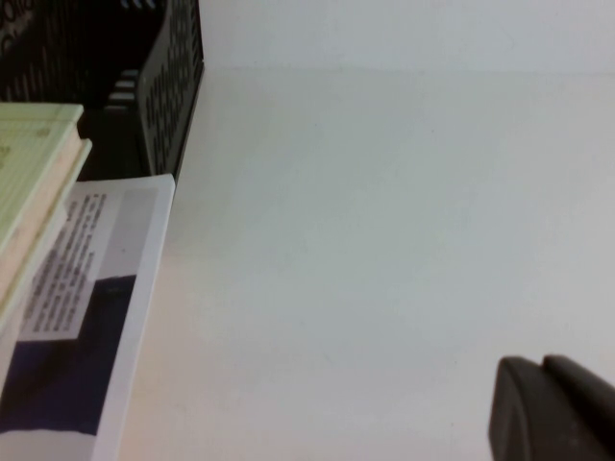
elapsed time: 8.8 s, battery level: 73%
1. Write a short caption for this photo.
Mostly bare white tabletop
2. Can you estimate how far the spot at pixel (214, 406) is from the point at (168, 86)? Tell me briefly.
Somewhere around 22.7 centimeters.
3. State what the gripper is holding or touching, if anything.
The gripper doesn't appear to be holding or touching anything.
4. From this vantage point, how far off is the spot at pixel (214, 406)? Tell me briefly.
29.4 centimeters, roughly.
5. Range to the spot at pixel (410, 165)? Tell me briefly.
I'd say 46.6 centimeters.
6. what is distance of the point at (168, 86) to the camera
Tell me briefly.
Maybe 40.6 centimeters.
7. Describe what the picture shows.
A mostly empty white surface has a black slotted basket at the upper left, a pale green book-like item and a printed black-and-white sheet or cover at the left edge, and a dark gripper part at the lower right.
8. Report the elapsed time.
8.8 s
